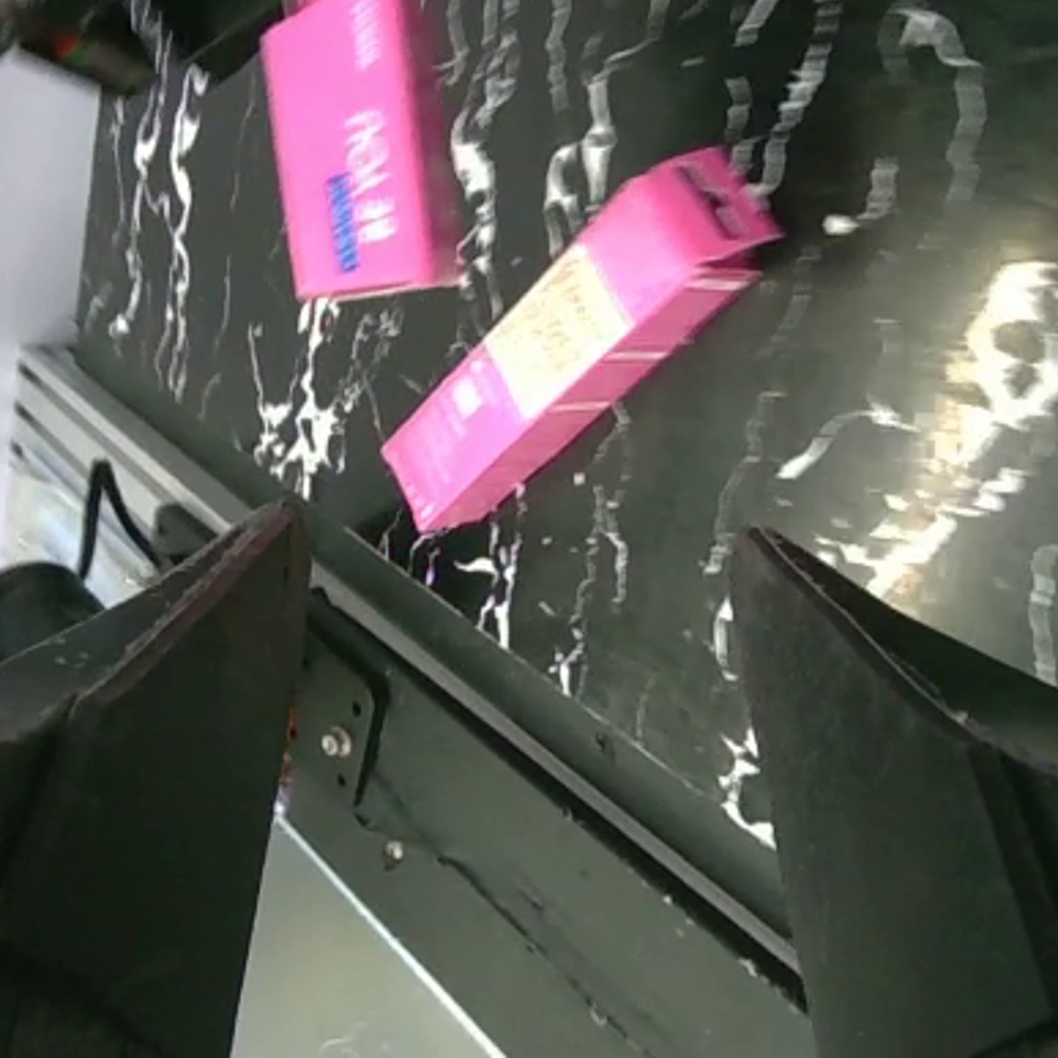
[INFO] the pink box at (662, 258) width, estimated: 4.8 cm
